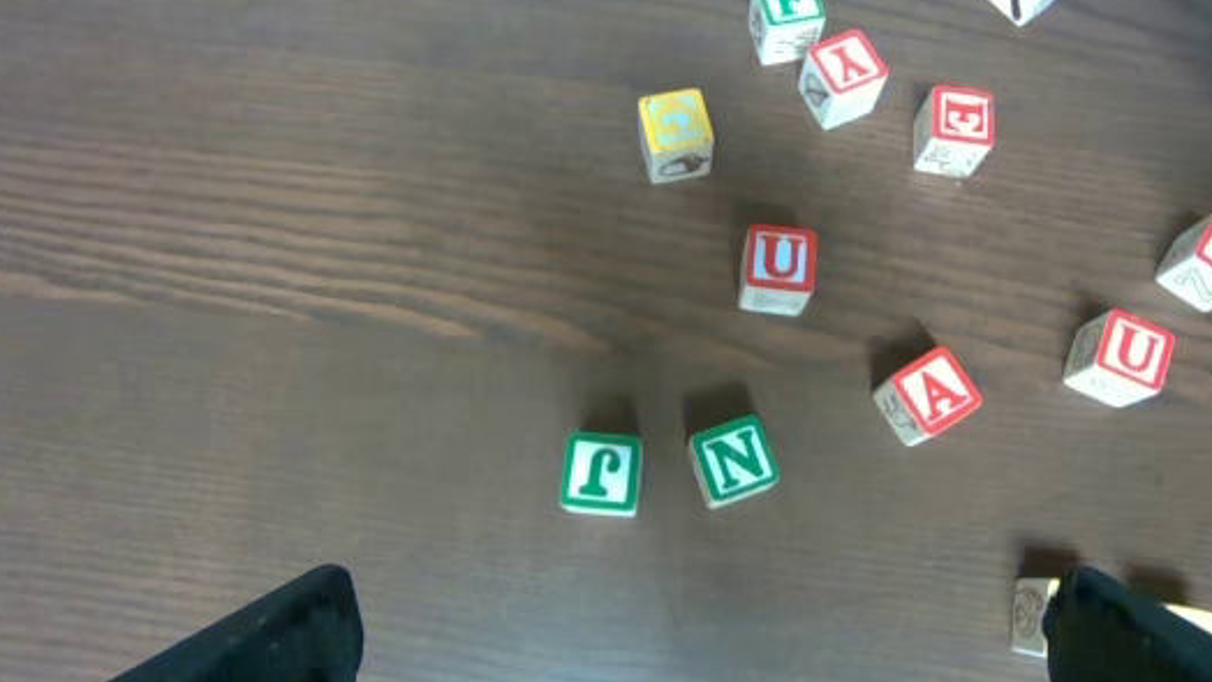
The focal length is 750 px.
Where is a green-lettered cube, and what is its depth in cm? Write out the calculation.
Pixel: (602, 461)
Edges: (598, 515), (604, 436)
Size in pixels = √((604 − 598)² + (515 − 436)²) = 79 px
Physical size ≈ 3.1 cm
Distance = focal length × physical size ÷ size in pixels = 750 × 3.1 ÷ 79 = 29.4 cm
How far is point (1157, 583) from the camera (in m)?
0.33
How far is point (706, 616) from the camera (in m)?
0.32
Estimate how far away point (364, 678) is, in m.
0.30
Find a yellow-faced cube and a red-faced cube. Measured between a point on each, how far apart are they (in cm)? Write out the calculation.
Yellow-faced cube: at (674, 112), depth ≈ 35.0 cm
Red-faced cube: at (926, 398), depth ≈ 31.7 cm
Offset in the image plane ≈ 16.9 cm
Depth offset = 35.0 − 31.7 = 3.3 cm
Total distance = √(offset in the image plane² + depth offset²) = √(16.9² + 3.3²) = 17.2 cm
